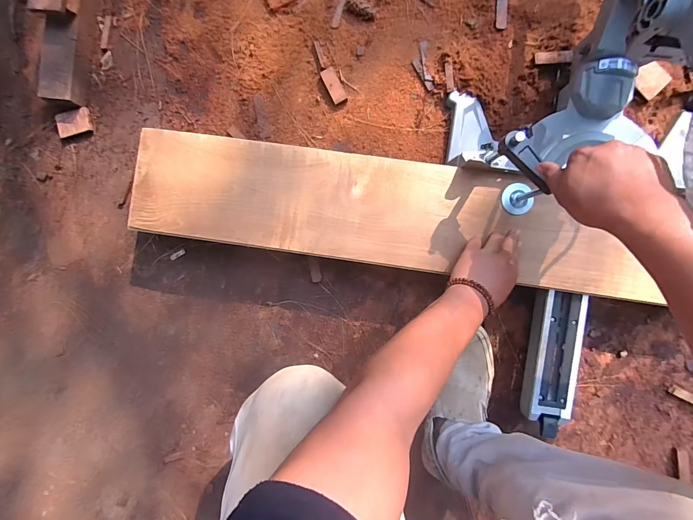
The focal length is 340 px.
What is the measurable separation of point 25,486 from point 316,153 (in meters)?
0.940

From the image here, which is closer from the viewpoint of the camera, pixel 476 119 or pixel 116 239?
pixel 476 119

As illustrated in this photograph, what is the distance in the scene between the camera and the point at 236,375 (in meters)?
0.657

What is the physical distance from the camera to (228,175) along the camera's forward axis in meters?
0.568

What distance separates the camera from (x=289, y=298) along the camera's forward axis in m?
0.654

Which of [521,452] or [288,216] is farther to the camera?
[288,216]

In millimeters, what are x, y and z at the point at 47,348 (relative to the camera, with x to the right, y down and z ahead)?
(-621, 183, 696)

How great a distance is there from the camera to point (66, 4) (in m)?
0.650

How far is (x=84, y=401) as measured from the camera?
69.6cm

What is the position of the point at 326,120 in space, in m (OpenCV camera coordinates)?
(-0.038, -0.273, 0.655)

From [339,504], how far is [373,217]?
0.412 meters

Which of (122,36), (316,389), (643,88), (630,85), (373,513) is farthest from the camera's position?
(122,36)

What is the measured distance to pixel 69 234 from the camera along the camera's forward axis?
69.3 cm

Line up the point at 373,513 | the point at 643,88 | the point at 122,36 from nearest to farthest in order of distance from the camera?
the point at 373,513, the point at 643,88, the point at 122,36

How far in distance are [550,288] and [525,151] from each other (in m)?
0.235

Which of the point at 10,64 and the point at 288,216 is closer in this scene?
the point at 288,216

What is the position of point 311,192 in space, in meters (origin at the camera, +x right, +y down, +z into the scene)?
(-0.059, -0.113, 0.558)

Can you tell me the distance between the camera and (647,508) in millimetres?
255

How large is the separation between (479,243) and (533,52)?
41.0cm

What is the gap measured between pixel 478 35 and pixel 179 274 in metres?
0.741

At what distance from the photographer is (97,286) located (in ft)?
2.234

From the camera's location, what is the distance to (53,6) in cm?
63.8

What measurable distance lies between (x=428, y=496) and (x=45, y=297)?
0.864 metres
